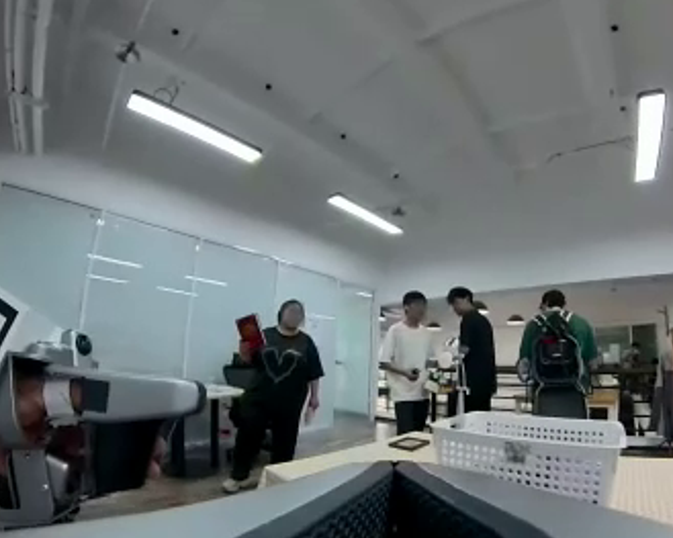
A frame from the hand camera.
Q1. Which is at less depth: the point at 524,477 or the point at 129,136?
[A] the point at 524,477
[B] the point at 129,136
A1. [A] the point at 524,477

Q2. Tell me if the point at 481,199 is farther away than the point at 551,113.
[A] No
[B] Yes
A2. [B] Yes

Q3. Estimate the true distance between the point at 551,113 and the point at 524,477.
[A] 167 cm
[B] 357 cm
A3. [B] 357 cm

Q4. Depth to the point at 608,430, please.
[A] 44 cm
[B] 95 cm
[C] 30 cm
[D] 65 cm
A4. [A] 44 cm

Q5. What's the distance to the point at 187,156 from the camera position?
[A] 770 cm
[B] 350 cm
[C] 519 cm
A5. [B] 350 cm

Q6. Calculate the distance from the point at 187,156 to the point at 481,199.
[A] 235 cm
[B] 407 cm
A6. [B] 407 cm

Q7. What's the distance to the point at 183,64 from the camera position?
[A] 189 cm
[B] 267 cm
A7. [B] 267 cm

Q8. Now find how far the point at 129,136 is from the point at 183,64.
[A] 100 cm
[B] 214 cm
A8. [A] 100 cm

